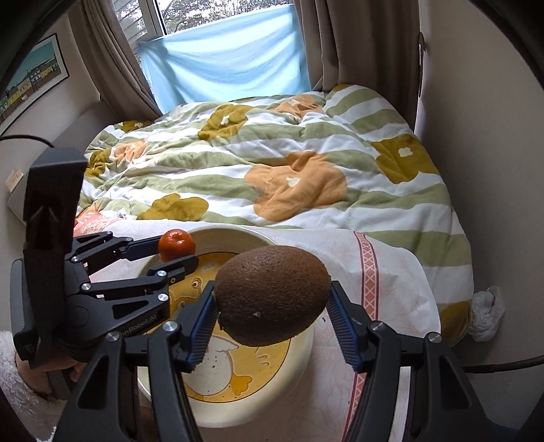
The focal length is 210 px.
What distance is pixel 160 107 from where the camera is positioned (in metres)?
1.235

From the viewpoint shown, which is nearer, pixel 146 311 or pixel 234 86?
pixel 146 311

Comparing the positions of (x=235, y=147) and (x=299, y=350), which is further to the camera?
(x=235, y=147)

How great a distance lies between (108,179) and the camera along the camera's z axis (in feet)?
2.673

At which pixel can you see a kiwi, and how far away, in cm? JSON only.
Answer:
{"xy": [272, 294], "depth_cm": 8.7}

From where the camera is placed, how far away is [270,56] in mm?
923

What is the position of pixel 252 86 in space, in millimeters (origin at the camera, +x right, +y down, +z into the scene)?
(-131, -930, 1090)

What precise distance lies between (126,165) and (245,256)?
1065mm

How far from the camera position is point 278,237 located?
0.246 metres

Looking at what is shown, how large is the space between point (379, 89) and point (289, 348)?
1.189 metres

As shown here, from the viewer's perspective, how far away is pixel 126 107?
1068 mm

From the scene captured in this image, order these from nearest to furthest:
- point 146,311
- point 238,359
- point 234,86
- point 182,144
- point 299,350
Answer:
point 146,311 < point 299,350 < point 238,359 < point 182,144 < point 234,86

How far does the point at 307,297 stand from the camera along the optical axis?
90mm

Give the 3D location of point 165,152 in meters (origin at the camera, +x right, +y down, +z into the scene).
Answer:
(-0.465, -0.348, 0.775)

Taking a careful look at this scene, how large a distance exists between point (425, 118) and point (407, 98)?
5.93 inches

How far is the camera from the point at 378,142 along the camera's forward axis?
1.982 ft

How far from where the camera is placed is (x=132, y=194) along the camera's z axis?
698 millimetres

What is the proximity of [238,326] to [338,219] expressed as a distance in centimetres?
41.2
